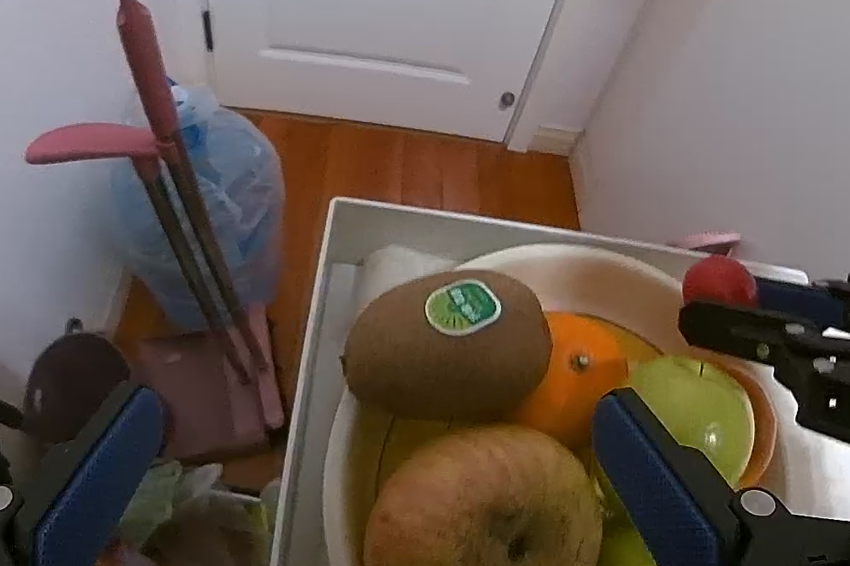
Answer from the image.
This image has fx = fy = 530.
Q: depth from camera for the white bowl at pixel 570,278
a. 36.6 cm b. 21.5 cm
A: b
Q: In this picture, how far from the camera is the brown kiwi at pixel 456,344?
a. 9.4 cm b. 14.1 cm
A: b
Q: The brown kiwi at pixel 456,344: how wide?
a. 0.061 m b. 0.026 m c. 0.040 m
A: a
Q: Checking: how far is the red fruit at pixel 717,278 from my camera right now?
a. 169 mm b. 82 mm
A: a
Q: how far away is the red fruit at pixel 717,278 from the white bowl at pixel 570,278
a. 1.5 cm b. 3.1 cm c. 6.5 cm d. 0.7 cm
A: c
